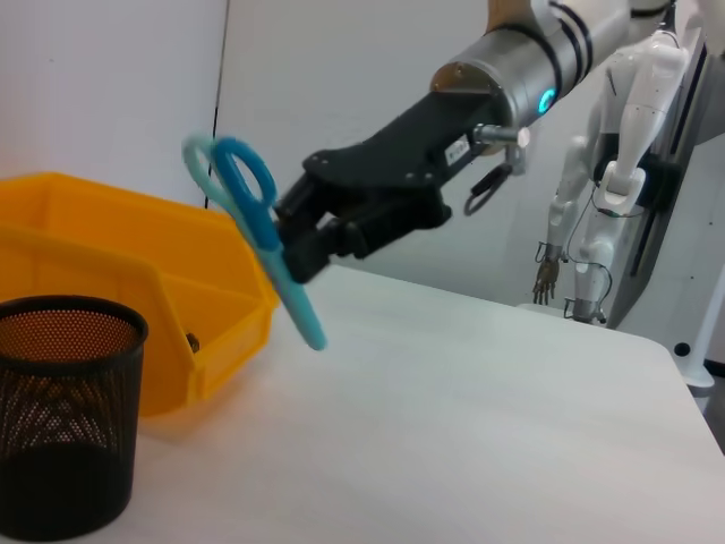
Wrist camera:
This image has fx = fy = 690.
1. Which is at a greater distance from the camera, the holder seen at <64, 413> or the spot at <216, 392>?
the spot at <216, 392>
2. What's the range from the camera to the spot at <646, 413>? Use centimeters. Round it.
62 cm
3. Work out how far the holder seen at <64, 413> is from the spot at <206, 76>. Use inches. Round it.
22 in
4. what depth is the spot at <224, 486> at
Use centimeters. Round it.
42 cm
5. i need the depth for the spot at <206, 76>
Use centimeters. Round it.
81 cm
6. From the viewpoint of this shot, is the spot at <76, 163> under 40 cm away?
no
